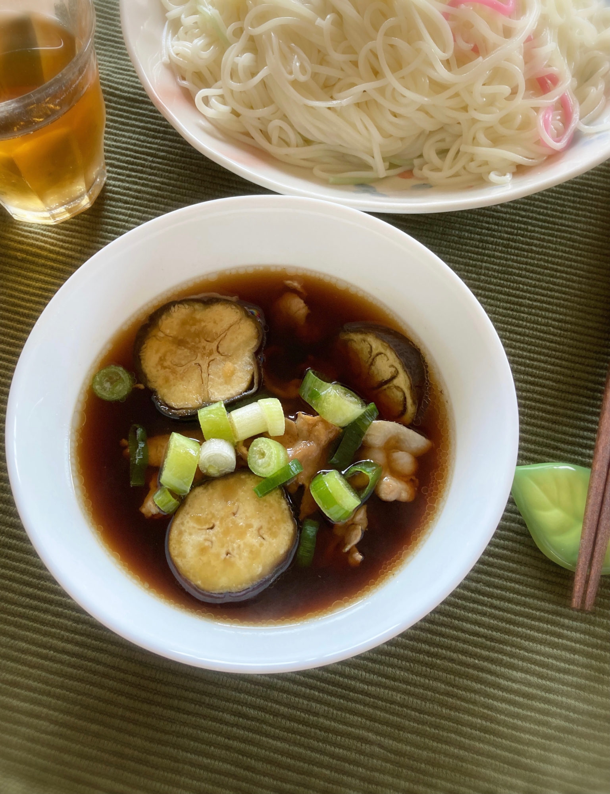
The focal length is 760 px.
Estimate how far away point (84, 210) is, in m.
0.291
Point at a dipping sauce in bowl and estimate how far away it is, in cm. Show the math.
Pixel: (276, 382)
Endpoints: (86, 499), (445, 410)
Apparent size = √((445 − 86)² + (499 − 410)²) = 370 px
Physical size ≈ 12.1 cm
Depth = focal length × physical size ÷ apparent size = 760 × 12.1 ÷ 370 = 24.9 cm
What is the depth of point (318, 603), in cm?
23.6
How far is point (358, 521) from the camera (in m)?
0.247
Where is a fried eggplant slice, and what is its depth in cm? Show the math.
Pixel: (230, 538)
Endpoints: (178, 579), (286, 495)
Apparent size = √((286 − 178)² + (579 − 495)²) = 137 px
Physical size ≈ 4.2 cm
Depth = focal length × physical size ÷ apparent size = 760 × 4.2 ÷ 137 = 23.3 cm
